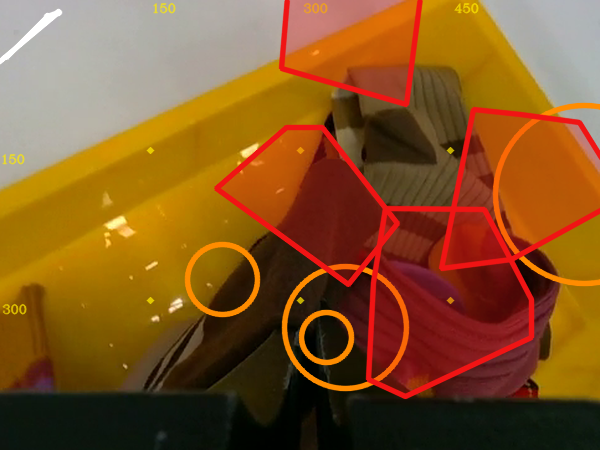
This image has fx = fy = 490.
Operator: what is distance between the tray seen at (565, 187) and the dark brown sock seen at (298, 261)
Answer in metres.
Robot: About 0.223 m
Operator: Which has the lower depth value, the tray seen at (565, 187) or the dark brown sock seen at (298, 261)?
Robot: The dark brown sock
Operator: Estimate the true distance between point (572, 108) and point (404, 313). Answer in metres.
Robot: About 0.256 m
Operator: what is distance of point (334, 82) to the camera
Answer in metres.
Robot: About 0.279 m
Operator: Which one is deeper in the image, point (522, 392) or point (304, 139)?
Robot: Point (304, 139)
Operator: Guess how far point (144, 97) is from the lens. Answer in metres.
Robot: About 0.279 m
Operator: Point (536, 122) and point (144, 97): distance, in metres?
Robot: About 0.225 m
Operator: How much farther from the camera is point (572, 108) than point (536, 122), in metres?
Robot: About 0.082 m
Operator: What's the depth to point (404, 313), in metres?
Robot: About 0.209 m
